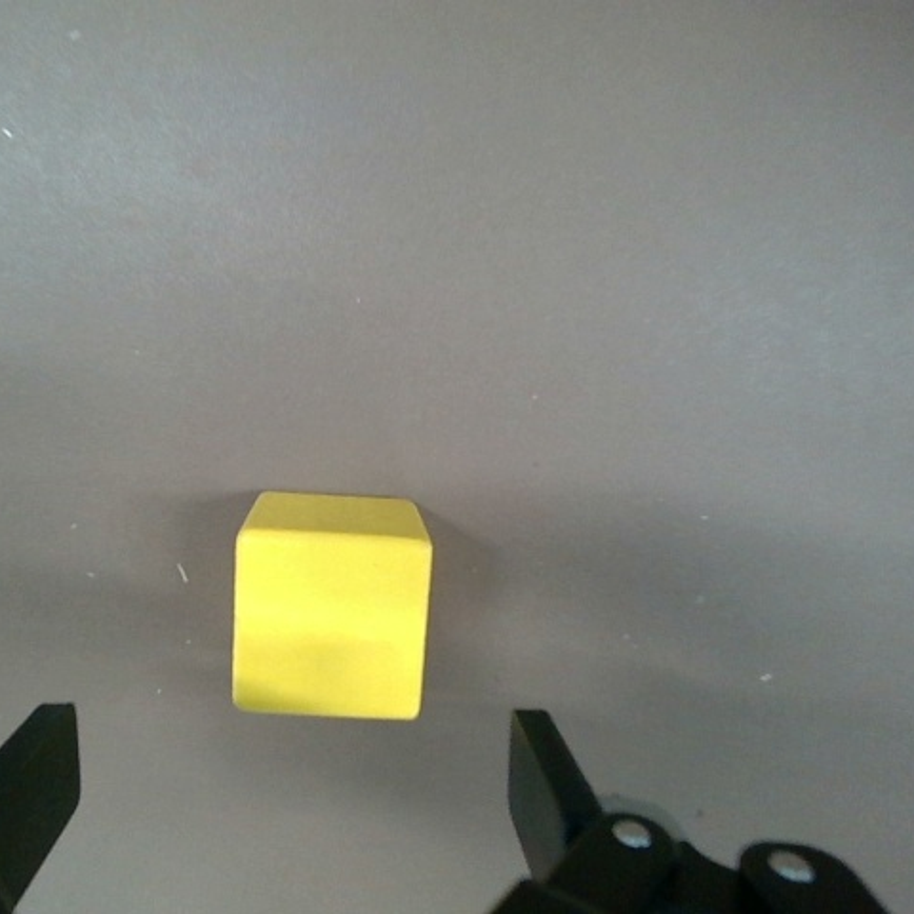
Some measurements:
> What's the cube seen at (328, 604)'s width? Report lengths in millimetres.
49 millimetres
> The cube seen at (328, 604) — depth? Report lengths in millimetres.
About 185 millimetres from the camera.
